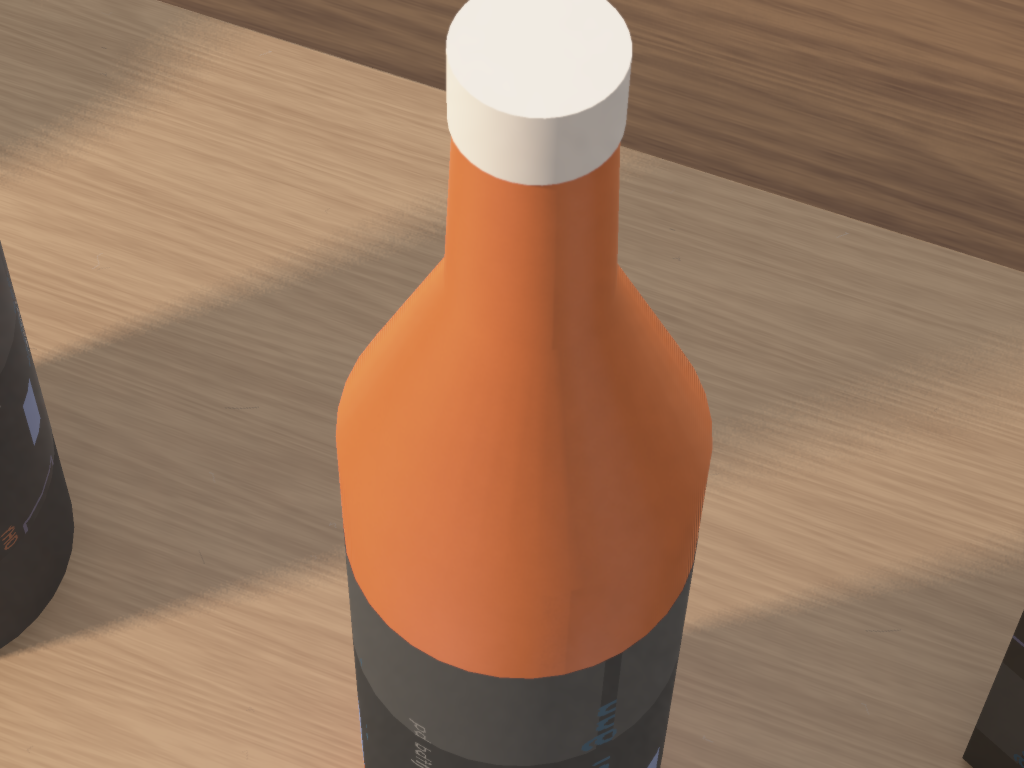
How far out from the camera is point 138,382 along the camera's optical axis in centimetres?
70.5

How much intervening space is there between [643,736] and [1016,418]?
0.21 m

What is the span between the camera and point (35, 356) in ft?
2.33

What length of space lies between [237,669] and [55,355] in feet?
0.40

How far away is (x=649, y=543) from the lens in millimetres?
461

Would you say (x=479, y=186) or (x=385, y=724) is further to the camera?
(x=385, y=724)

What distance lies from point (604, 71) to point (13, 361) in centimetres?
25.4

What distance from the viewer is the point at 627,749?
538 millimetres

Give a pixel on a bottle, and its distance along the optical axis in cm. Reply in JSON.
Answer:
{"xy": [523, 435], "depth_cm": 43.7}

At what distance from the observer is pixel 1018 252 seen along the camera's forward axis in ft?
5.89

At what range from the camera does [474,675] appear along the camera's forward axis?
489mm

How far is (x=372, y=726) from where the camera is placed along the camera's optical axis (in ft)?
1.81

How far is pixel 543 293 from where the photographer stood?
413 mm

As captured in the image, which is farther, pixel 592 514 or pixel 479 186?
pixel 592 514

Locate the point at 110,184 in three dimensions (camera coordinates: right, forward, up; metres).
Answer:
(-0.126, 0.746, 0.063)

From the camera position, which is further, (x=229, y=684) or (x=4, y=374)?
(x=229, y=684)

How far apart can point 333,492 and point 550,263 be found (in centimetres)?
28.9

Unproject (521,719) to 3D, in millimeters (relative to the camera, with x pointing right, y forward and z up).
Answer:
(2, 503, -71)
